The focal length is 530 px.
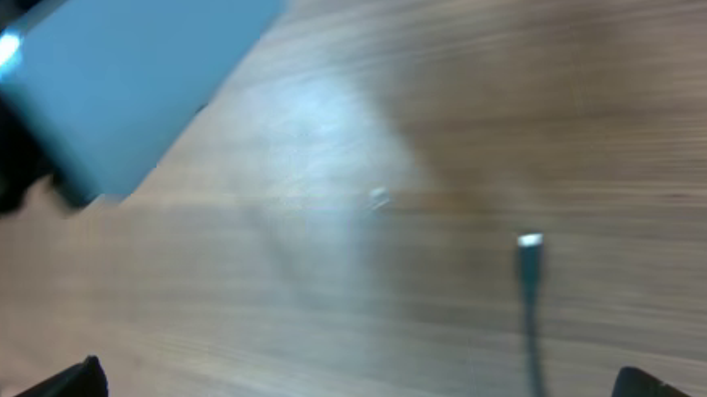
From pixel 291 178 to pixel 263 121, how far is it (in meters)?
0.057

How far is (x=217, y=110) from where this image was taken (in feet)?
1.541

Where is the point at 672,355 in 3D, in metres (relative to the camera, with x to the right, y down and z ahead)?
(0.175, 0.087, 0.284)

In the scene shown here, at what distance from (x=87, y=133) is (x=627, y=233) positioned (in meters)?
0.278

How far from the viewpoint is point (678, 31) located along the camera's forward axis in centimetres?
28.9

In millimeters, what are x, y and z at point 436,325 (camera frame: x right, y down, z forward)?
(56, 86, 355)

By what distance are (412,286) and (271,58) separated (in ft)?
0.727

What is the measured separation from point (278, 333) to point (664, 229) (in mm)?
285

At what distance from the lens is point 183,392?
477 mm

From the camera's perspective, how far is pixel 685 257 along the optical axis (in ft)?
0.929

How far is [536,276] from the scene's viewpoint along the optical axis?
1.054 ft

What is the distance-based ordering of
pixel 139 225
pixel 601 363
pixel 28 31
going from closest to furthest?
pixel 28 31 → pixel 601 363 → pixel 139 225

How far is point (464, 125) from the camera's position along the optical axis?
1.151ft

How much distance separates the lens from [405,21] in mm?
377

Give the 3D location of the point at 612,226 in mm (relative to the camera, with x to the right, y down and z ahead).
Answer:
(151, 16, 302)

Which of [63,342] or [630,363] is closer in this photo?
[630,363]

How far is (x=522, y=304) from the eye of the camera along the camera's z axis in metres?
0.326

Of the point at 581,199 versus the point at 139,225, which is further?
the point at 139,225

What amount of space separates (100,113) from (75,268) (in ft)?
1.512

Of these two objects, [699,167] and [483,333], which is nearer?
[699,167]

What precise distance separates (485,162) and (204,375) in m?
0.308

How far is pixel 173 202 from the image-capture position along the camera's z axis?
0.493 metres

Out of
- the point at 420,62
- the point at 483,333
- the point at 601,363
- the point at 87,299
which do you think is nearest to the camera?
the point at 601,363
